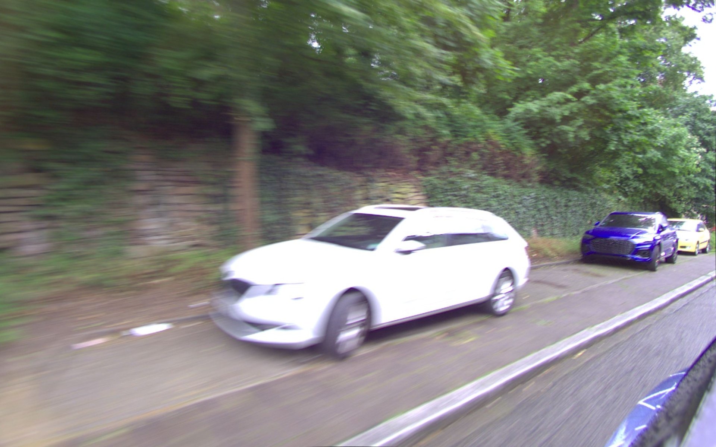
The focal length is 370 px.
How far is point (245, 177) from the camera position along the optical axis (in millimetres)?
6659

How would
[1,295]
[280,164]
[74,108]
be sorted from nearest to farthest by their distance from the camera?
[1,295], [74,108], [280,164]

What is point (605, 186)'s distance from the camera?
60.5ft

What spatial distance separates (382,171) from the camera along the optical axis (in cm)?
868

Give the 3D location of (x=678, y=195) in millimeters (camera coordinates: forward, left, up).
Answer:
(20269, -17788, 1243)

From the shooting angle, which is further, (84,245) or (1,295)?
(84,245)

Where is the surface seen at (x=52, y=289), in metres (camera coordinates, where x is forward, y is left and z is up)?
(4.19, 3.40, -0.76)

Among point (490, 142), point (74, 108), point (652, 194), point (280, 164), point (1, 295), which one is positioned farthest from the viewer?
point (652, 194)

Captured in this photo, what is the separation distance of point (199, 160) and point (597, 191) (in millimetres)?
17316

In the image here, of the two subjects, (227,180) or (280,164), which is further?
(280,164)

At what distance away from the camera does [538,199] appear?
42.5 ft

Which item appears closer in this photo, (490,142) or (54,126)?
(54,126)

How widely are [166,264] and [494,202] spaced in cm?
898

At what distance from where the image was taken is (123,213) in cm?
544

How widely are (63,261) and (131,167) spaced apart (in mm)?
1545

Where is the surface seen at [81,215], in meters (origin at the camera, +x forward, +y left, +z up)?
(5.09, 3.75, 0.05)

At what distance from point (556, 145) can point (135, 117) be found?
536 inches

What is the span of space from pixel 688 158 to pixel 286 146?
817 inches

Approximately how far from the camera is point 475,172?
398 inches

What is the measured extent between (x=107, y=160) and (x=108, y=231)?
0.97m

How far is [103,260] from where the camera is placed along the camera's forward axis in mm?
5143

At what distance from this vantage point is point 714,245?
18.5 meters

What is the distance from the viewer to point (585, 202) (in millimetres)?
15747
